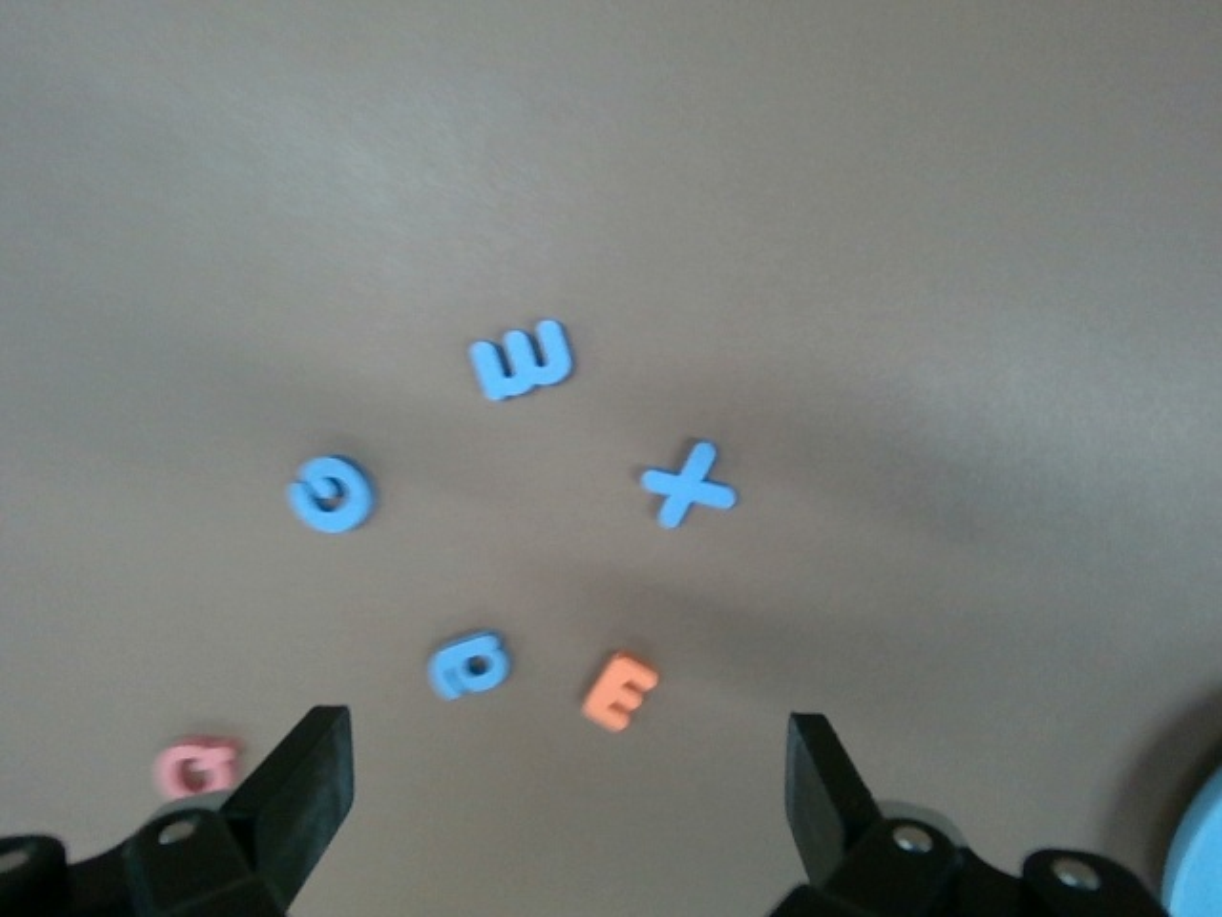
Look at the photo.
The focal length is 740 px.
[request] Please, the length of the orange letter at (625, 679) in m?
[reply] About 0.034 m.
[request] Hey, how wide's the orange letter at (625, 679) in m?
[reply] About 0.022 m.
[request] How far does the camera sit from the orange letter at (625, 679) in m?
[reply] About 0.319 m.
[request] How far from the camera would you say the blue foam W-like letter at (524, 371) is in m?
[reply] About 0.295 m.
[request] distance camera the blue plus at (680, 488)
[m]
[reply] About 0.303 m.
